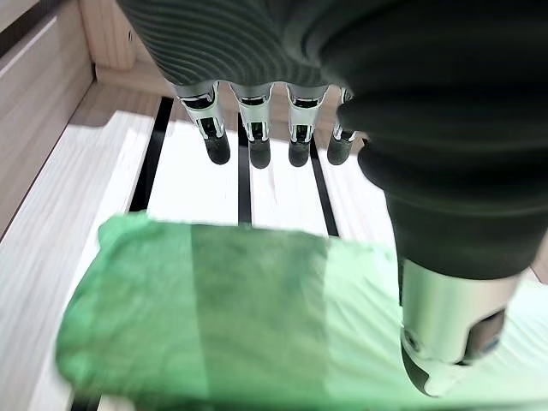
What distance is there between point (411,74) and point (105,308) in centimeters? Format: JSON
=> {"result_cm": 17.9}
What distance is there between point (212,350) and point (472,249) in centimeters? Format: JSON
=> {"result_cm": 14.5}
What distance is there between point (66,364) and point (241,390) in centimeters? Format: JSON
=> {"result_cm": 9.1}
